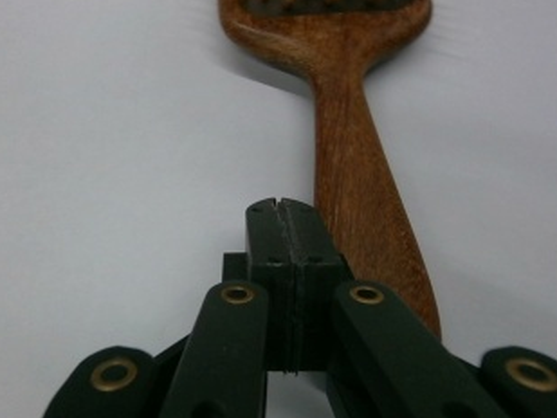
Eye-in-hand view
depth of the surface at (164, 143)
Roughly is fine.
It's 14 cm away.
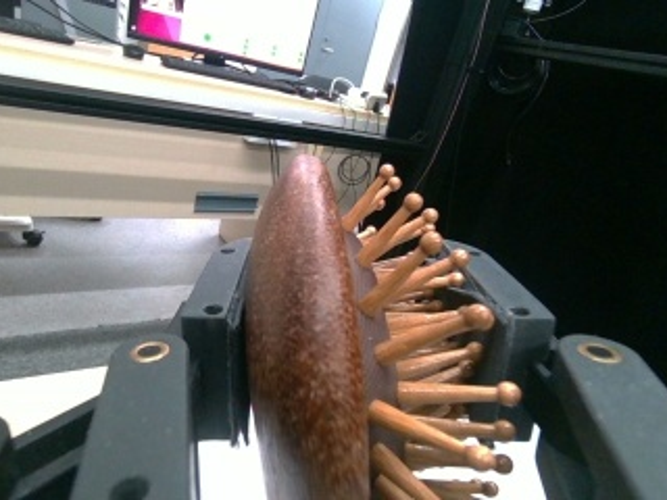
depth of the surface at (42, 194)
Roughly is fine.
It's 113 cm away.
